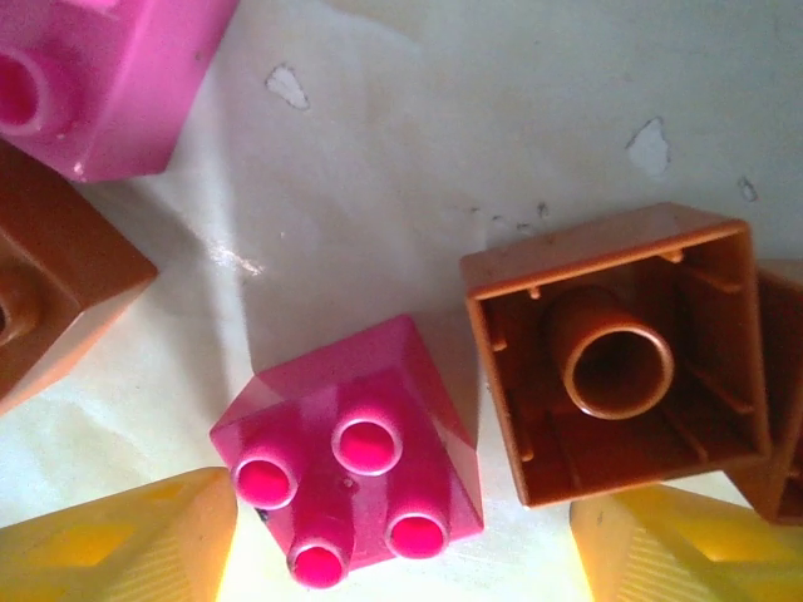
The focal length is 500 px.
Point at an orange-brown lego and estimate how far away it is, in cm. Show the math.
Position in the image: (615, 325)
Opposite edges: (489, 376), (758, 323)
Span in the image = sqrt((758 - 489)^2 + (376 - 323)^2) = 274 px
Physical span ≈ 3.2 cm
Distance from the camera = focal length * physical span / span in the image = 500 * 3.2 / 274 = 5.8 cm
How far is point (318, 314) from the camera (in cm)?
8.4
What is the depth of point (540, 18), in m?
0.068
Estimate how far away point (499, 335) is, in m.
0.061
